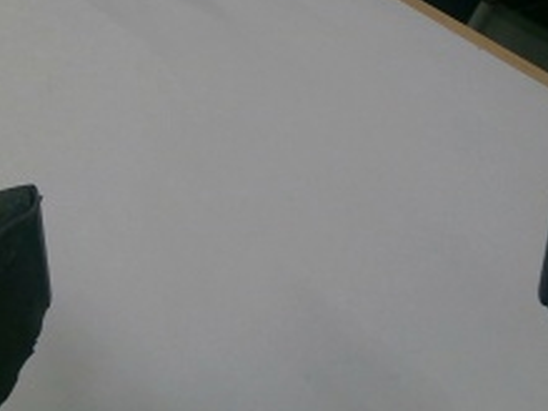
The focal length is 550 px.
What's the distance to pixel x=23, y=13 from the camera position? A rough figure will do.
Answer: 24 centimeters
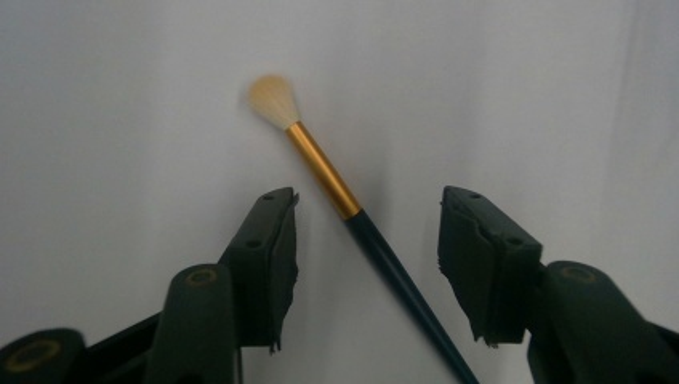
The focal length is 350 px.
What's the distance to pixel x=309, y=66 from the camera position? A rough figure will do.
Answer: 12 centimeters
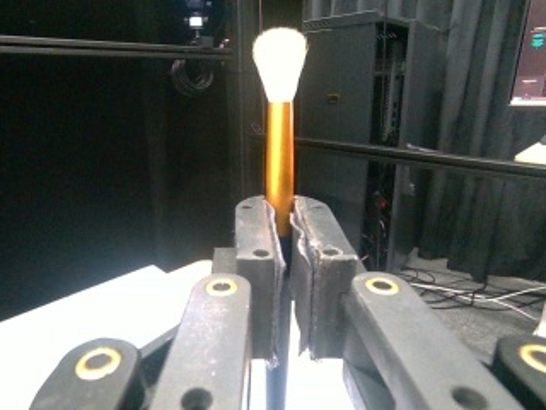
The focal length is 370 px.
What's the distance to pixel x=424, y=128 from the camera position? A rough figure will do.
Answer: 167 centimeters
